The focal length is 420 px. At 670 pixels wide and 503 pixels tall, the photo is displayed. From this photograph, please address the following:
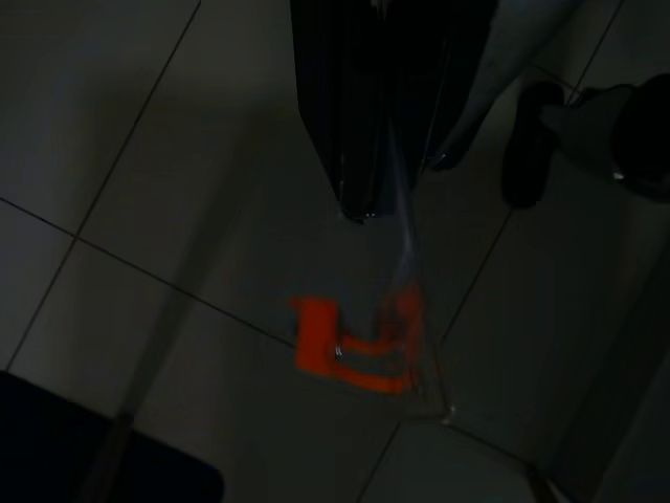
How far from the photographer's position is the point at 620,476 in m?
0.619

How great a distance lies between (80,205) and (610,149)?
0.755 metres

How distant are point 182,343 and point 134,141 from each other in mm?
343

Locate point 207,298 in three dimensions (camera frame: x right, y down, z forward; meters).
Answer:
(-0.215, 0.066, 0.697)

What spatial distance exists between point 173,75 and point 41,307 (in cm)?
44.1

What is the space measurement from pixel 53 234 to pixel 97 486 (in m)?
0.397

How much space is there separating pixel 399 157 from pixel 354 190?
1.6cm

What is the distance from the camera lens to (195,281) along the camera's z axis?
27.31 inches

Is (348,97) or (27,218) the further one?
(27,218)

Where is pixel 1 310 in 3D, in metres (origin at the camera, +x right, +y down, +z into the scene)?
(-0.552, 0.086, 0.678)

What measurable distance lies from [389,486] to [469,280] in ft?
1.330

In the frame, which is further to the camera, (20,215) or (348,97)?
(20,215)

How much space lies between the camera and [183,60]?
0.675 m

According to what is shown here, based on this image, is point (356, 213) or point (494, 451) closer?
point (356, 213)

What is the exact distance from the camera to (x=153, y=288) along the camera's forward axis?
690mm

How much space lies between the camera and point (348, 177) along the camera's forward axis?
0.086 meters

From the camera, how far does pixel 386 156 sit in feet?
0.268

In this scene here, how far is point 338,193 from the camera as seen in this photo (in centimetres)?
9.1

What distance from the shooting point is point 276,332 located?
2.333 feet

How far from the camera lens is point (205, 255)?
69.3 centimetres

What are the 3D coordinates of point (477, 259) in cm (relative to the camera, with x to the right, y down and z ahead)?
(24.1, 0.1, 70.6)
